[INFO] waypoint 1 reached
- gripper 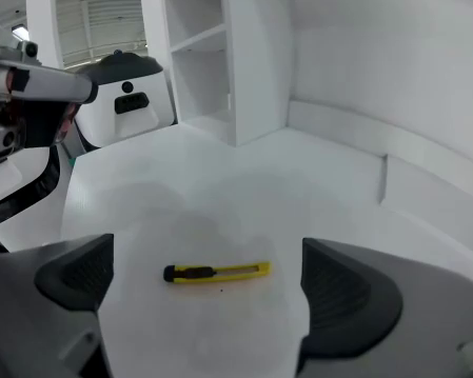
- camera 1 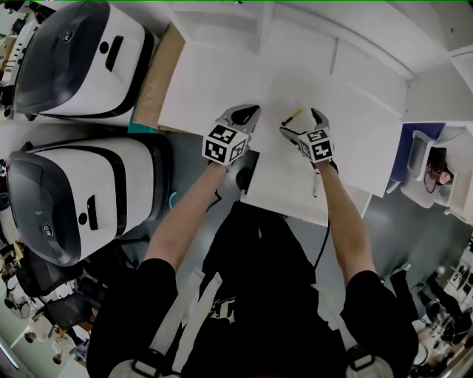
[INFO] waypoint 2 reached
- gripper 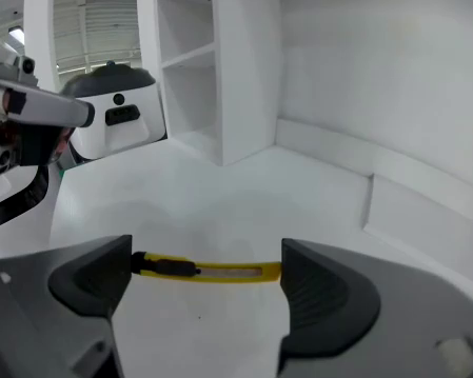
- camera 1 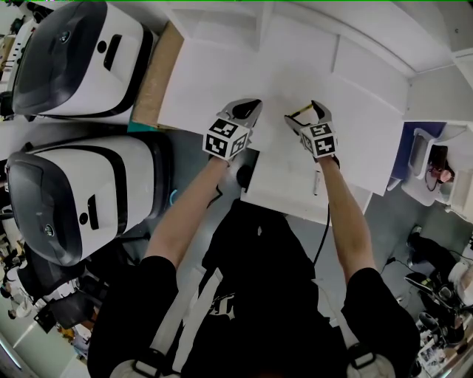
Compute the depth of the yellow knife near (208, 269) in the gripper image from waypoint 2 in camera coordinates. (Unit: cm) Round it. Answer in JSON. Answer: {"value_cm": 9}
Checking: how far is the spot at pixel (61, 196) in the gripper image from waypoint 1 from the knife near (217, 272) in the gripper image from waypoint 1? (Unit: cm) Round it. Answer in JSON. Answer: {"value_cm": 91}
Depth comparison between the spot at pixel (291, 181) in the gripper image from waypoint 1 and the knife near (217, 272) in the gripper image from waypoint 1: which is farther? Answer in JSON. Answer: {"value": "spot at pixel (291, 181) in the gripper image from waypoint 1"}
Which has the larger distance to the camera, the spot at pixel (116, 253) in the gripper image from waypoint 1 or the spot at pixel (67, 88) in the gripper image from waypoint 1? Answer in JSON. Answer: {"value": "spot at pixel (116, 253) in the gripper image from waypoint 1"}
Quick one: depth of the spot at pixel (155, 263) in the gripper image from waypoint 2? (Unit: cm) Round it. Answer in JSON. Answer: {"value_cm": 8}
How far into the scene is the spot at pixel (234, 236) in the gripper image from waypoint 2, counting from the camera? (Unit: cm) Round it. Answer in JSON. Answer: {"value_cm": 22}
